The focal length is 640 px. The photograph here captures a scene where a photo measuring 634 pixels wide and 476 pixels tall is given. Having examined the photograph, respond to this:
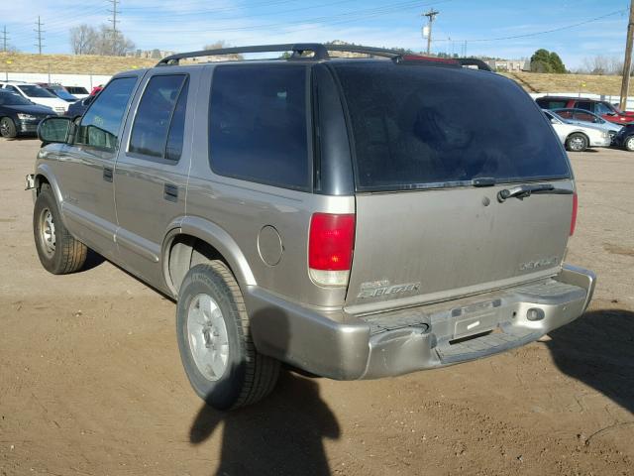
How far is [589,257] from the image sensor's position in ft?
24.0

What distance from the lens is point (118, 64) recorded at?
6681cm

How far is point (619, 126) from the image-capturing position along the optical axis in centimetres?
2489

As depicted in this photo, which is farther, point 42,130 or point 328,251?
point 42,130

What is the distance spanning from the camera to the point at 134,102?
4602mm

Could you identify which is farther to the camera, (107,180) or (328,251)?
(107,180)

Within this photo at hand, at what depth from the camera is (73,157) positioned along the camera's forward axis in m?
5.33

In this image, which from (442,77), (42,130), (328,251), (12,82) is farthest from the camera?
(12,82)

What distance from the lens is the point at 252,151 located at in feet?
11.2

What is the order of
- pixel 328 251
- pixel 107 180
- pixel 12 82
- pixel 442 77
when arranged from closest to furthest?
pixel 328 251 → pixel 442 77 → pixel 107 180 → pixel 12 82

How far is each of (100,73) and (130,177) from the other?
2398 inches

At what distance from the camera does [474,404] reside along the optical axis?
387cm

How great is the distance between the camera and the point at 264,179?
3.27 metres

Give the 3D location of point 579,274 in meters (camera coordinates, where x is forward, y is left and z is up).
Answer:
(3.97, -1.62, -0.22)

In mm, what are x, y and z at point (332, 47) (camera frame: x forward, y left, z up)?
(3574, -86, 1063)

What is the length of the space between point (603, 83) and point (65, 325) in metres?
65.7

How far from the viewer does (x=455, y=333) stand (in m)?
3.39

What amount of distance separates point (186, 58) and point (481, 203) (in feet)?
8.07

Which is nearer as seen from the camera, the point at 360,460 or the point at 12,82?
the point at 360,460

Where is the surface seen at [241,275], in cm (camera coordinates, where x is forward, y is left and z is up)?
(333, 39, -19)

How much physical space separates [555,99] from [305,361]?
2568 centimetres

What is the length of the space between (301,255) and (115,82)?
2.88 metres

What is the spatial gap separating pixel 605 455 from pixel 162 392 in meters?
2.53
